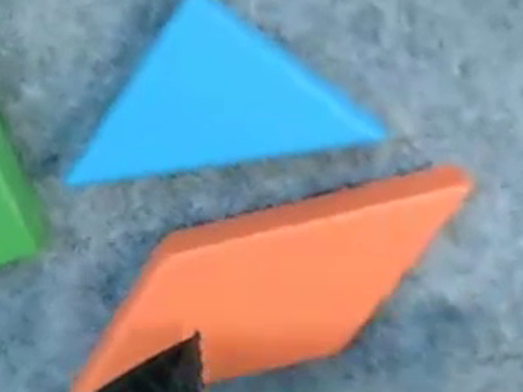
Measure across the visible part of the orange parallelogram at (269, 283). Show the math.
True span: about 2.8 cm
Edge pixels: (251, 213), (290, 365)
Span in pixels = sqrt((290 - 251)^2 + (365 - 213)^2) = 157 px
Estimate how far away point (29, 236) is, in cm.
12.0
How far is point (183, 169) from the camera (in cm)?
11.5
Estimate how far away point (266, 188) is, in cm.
12.6
